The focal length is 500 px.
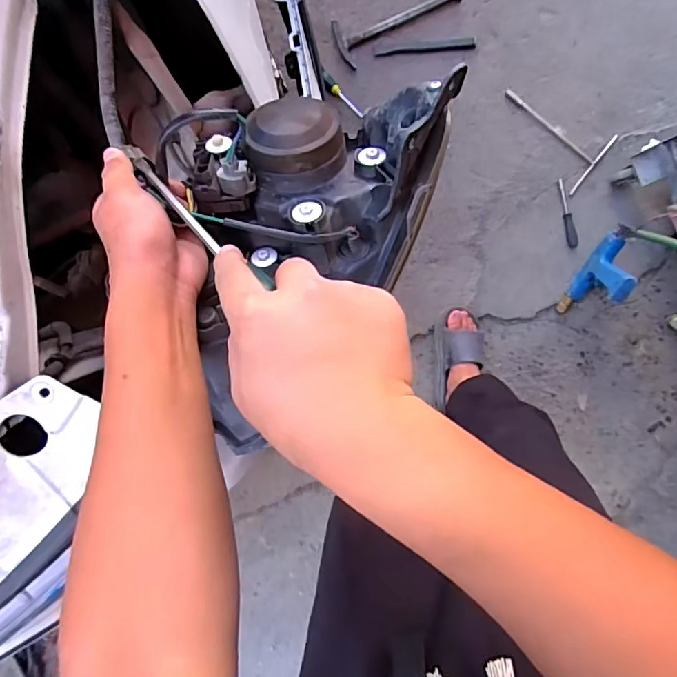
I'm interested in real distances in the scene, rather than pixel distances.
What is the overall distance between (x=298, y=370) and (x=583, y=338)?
1.17 meters

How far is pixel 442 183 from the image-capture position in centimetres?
114.8

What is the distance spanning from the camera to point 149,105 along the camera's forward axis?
1.996 feet

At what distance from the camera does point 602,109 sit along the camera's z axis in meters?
1.19

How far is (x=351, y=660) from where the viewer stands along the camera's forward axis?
47.3 cm

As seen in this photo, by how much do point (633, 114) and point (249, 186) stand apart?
119.7 centimetres

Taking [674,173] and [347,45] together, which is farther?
[347,45]

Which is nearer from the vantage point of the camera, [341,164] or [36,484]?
[341,164]

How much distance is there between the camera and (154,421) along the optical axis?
321mm

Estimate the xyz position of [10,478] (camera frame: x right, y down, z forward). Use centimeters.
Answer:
(-28.8, 12.3, 44.7)

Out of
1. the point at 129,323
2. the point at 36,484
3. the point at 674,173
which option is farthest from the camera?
the point at 674,173

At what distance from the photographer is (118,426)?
0.32 m

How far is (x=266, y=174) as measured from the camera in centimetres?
40.0

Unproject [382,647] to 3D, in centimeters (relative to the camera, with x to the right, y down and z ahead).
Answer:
(4.0, 28.1, 45.2)

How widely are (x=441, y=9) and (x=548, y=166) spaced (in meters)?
0.46

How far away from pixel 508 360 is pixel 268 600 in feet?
2.88

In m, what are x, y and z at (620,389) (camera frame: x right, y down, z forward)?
(0.693, 0.126, 1.198)

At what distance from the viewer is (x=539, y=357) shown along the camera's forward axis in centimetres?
122.6

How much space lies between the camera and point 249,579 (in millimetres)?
1301

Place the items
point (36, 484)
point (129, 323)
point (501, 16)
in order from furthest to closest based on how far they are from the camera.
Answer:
1. point (501, 16)
2. point (36, 484)
3. point (129, 323)

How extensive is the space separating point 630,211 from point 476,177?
1.289 feet

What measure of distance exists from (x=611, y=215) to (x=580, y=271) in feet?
0.62

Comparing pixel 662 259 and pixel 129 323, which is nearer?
pixel 129 323
